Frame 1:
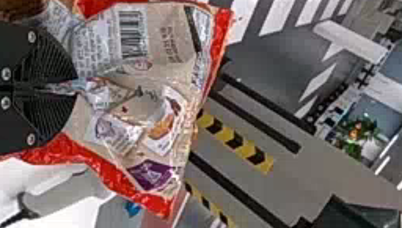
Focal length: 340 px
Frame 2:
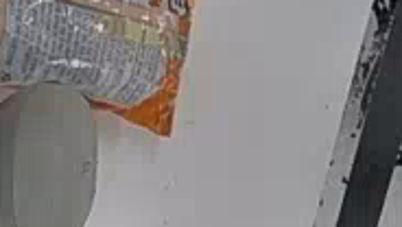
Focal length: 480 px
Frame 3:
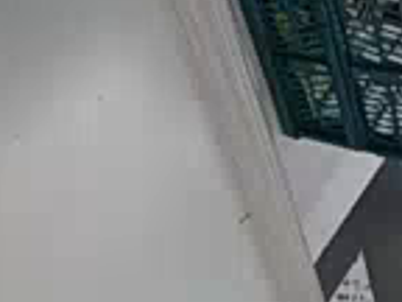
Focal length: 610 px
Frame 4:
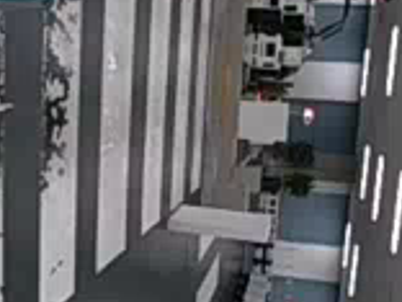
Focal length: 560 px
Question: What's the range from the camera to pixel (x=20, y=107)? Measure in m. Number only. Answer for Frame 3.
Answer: 0.34

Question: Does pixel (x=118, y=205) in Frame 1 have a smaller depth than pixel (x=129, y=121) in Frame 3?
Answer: Nope

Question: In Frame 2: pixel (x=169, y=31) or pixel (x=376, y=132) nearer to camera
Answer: pixel (x=169, y=31)

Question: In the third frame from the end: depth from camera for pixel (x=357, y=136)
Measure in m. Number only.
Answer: 2.04

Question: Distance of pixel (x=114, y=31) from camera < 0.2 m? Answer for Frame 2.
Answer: Nope

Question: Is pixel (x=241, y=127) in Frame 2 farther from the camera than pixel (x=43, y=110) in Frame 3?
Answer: Yep

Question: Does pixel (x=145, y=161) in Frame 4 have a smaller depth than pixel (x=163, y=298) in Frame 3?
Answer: Nope

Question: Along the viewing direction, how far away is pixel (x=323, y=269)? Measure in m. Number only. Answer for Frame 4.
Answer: 13.58

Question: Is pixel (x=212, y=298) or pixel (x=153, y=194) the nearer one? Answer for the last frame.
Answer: pixel (x=153, y=194)

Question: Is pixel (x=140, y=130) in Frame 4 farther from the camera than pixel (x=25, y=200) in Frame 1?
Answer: Yep

